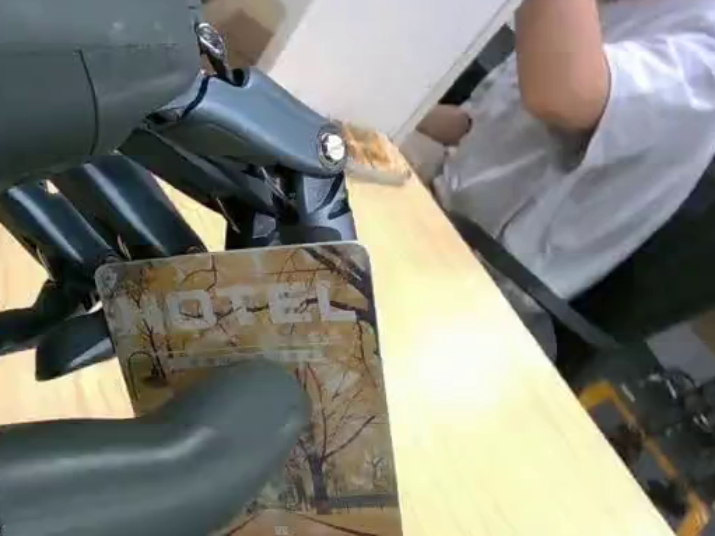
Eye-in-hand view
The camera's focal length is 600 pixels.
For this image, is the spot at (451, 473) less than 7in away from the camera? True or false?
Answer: False.
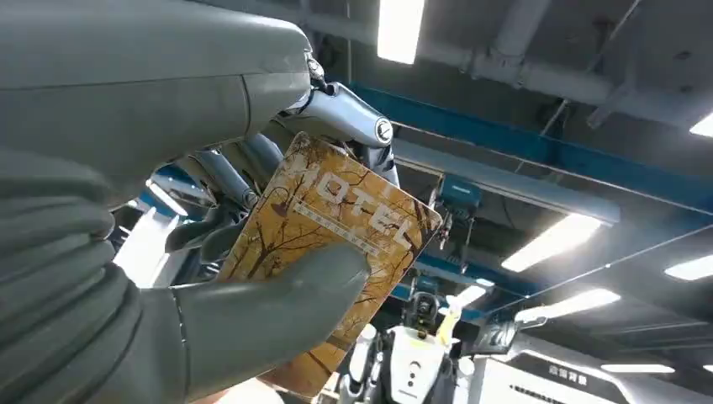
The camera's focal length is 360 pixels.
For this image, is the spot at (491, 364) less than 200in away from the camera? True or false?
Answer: True.
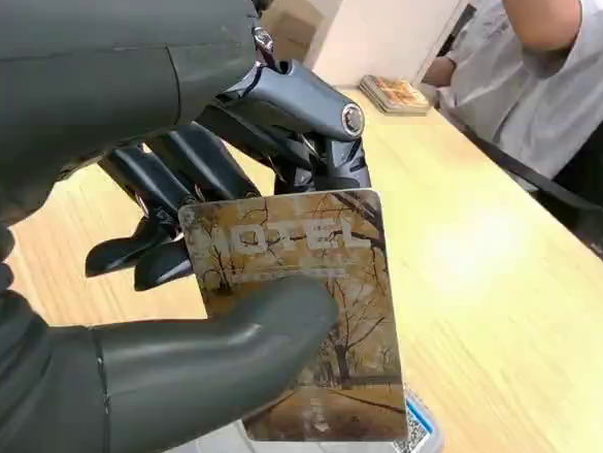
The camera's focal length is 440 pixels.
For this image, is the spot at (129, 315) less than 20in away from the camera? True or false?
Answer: True.
